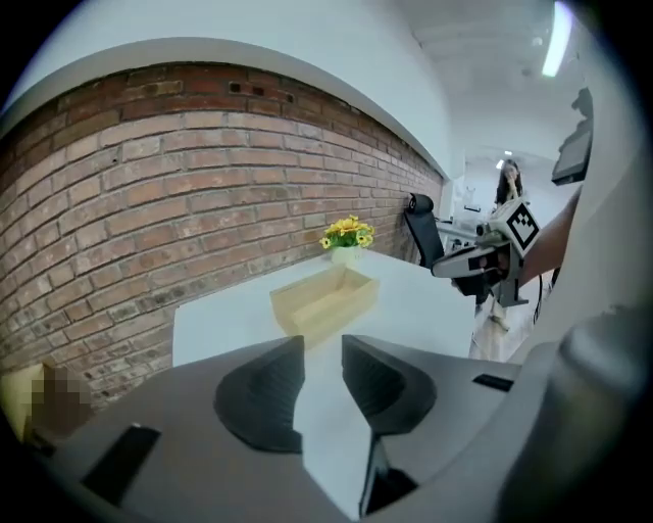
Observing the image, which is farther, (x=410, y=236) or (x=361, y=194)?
(x=410, y=236)

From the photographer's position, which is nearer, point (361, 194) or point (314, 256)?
point (314, 256)

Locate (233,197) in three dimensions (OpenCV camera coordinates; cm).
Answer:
(-26.7, -18.9, 39.4)

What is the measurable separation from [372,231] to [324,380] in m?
0.57

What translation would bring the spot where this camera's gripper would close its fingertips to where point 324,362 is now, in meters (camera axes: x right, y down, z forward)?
(-0.007, 0.124, 0.135)

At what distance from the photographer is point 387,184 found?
2.999 feet

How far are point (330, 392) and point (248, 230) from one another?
1.539 feet

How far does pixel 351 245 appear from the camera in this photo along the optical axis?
56.6 cm

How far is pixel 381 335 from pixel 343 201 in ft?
1.96

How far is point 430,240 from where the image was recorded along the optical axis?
113.4cm

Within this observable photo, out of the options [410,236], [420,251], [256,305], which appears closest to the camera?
[256,305]

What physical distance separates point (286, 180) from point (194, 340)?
1.748 ft

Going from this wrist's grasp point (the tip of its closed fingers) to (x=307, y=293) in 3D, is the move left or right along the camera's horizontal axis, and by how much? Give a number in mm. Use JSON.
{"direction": "left", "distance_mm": 49}

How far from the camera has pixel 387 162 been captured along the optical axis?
854 millimetres

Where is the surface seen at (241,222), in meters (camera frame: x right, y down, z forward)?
(-0.254, -0.122, 0.432)

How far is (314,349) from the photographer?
267 millimetres

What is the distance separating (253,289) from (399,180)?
3.910 feet

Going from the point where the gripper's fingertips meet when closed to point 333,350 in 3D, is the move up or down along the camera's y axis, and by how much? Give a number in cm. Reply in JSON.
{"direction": "down", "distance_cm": 11.3}

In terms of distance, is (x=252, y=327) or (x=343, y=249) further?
(x=343, y=249)

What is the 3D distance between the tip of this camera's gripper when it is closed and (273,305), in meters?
0.24

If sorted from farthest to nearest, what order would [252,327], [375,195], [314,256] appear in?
1. [375,195]
2. [314,256]
3. [252,327]

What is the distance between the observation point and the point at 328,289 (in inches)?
16.25

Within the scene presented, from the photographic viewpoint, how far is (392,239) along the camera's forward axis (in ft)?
3.86

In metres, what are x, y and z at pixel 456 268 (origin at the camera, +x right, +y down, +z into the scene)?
(0.201, 0.009, 0.192)

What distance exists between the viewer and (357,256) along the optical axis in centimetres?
58.9

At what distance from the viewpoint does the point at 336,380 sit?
0.21 m

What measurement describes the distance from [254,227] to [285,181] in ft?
0.62
